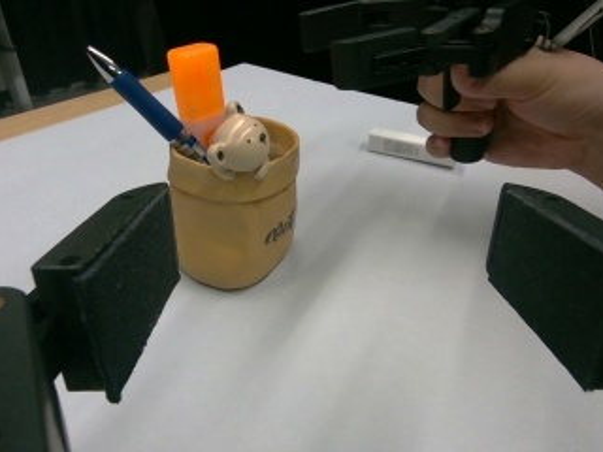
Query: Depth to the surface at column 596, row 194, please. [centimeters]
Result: 38.1
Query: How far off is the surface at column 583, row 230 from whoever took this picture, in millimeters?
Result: 79
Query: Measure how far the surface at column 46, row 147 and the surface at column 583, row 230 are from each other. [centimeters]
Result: 41.2
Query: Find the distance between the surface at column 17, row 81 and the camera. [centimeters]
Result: 153.0
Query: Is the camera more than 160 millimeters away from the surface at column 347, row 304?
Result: Yes
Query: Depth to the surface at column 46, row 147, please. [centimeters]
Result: 36.8
